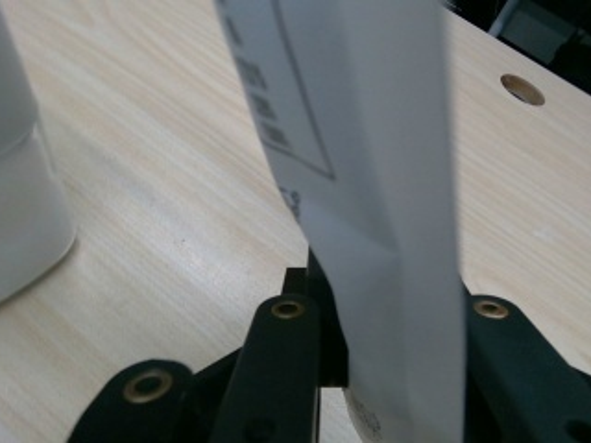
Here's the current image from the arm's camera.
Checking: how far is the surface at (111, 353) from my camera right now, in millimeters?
Approximately 157 mm
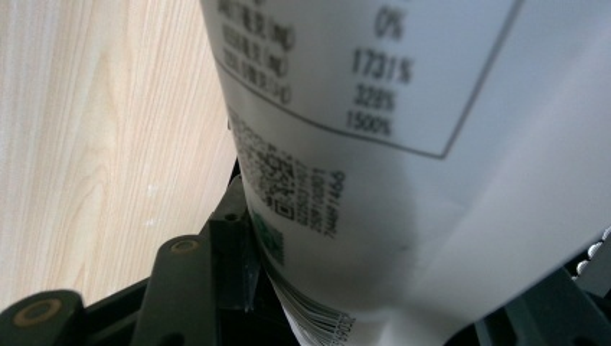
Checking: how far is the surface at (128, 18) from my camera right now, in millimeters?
Approximately 185 mm
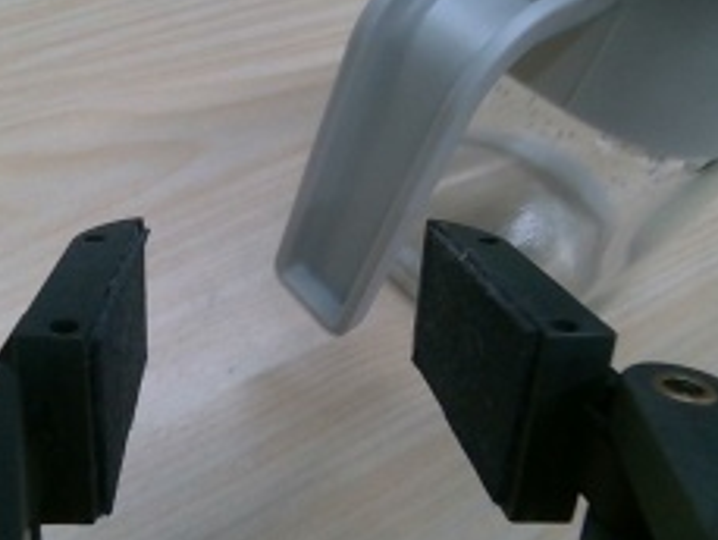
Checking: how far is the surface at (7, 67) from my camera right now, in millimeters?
Approximately 199 mm
